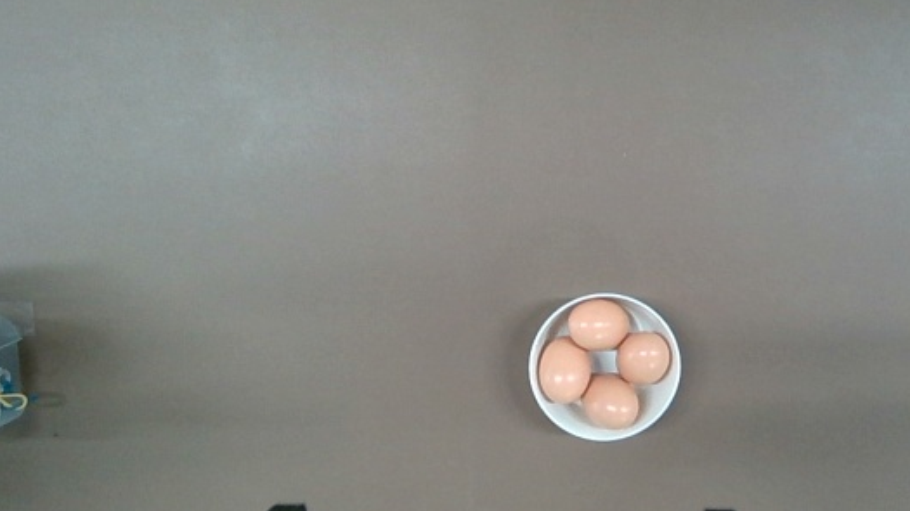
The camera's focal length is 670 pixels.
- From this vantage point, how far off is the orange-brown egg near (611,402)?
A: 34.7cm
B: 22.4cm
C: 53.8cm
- C
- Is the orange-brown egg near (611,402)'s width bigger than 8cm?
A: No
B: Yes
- A
